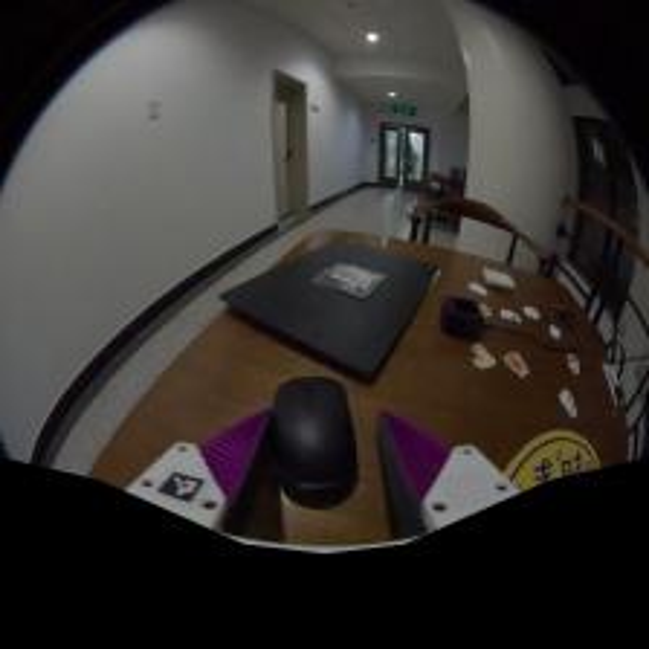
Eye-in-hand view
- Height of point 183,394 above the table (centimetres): 0.0
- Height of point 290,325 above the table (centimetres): 1.6
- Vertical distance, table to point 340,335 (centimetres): 1.6
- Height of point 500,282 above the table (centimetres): 1.7
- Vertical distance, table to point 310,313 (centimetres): 1.6
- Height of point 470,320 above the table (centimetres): 2.7
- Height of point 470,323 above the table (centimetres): 2.4
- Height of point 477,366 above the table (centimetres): 0.0
